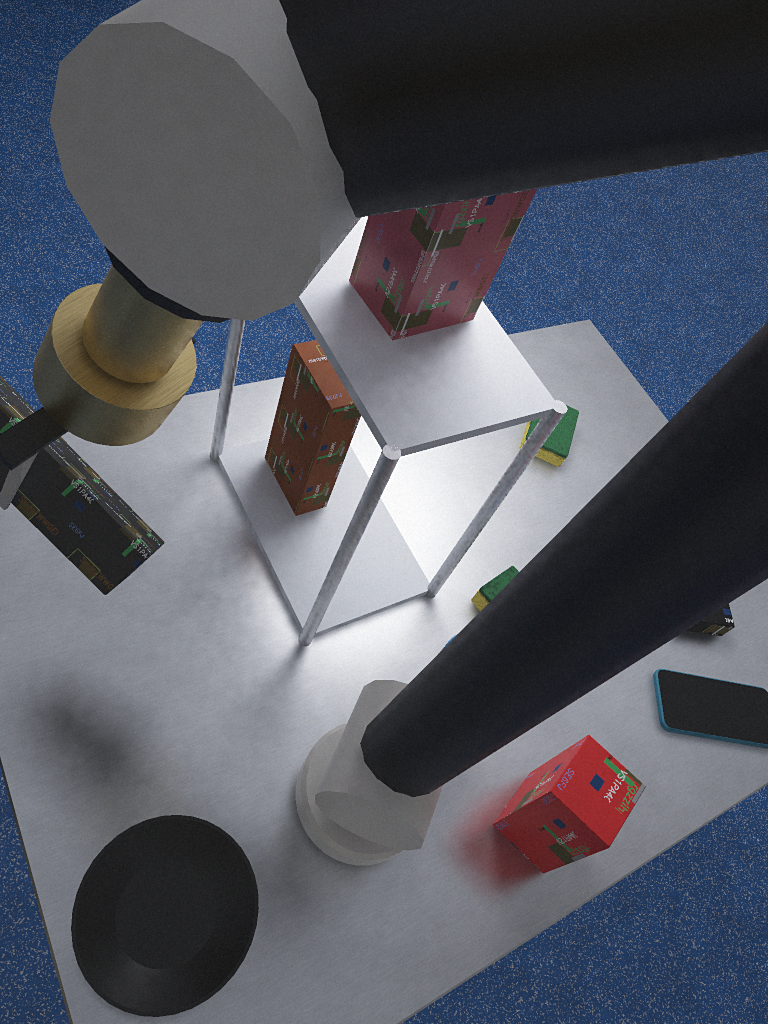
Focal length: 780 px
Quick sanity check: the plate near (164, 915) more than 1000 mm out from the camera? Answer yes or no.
no
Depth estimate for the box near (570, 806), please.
645 mm
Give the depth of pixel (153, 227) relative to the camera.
255 mm
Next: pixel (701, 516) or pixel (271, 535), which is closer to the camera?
pixel (701, 516)
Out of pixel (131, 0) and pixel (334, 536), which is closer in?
pixel (334, 536)
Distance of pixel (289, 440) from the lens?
822 mm
